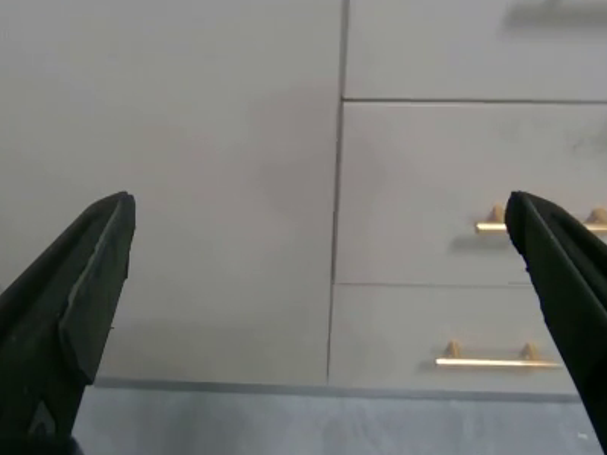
Which is at a greater distance from the camera, point 324,102 or point 454,280?
=> Looks like point 454,280.
Q: distance between point 79,82 and point 370,324 (mm)?
=> Roughly 405 millimeters in a straight line.
How far from the camera would you say point 341,425 is (mm)?
=> Close to 735 millimeters.
